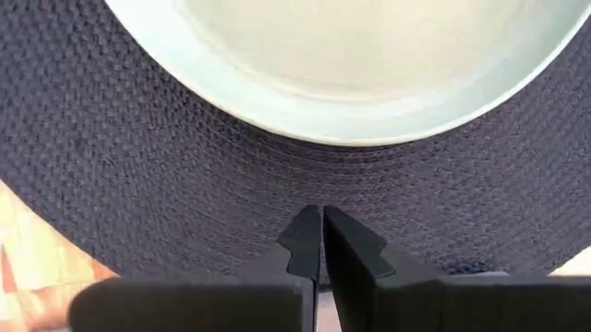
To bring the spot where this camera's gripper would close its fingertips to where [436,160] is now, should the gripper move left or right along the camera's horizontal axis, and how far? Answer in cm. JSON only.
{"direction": "right", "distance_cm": 6.0}

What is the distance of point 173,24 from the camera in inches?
4.76

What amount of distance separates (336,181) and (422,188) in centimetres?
4.5

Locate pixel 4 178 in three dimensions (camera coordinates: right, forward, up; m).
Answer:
(-0.132, 0.133, -0.004)

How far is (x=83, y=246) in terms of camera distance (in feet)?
0.459

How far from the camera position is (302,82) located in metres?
0.133

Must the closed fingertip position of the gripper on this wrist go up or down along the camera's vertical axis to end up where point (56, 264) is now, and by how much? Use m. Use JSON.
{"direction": "down", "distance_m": 0.026}

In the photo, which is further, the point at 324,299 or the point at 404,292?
the point at 324,299

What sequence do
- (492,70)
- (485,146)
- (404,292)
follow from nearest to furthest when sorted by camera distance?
1. (404,292)
2. (492,70)
3. (485,146)

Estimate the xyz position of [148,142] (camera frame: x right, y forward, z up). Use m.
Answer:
(-0.069, 0.136, 0.012)

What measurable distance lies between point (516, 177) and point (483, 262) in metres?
0.048

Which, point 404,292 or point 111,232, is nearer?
point 404,292

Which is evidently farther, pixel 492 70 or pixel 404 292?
pixel 492 70

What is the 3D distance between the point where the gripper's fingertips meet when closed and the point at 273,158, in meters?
0.046

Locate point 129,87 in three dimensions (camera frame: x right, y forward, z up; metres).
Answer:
(-0.075, 0.133, 0.037)

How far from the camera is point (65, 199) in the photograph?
0.448 ft

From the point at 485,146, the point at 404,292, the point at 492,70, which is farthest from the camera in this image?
the point at 485,146

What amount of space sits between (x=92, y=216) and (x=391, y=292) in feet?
0.466

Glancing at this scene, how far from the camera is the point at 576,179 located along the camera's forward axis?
0.157 m

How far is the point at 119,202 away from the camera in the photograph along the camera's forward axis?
0.139 meters

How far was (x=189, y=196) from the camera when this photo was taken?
0.141 metres

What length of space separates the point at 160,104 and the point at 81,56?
3.8 centimetres

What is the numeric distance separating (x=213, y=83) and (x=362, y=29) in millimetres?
69

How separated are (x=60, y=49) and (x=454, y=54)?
17.4cm

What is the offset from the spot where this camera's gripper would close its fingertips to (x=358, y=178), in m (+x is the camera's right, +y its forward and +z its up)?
(0.020, 0.038, 0.014)

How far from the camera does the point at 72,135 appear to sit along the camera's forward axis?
0.133 meters

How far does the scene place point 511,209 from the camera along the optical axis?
15.6 centimetres
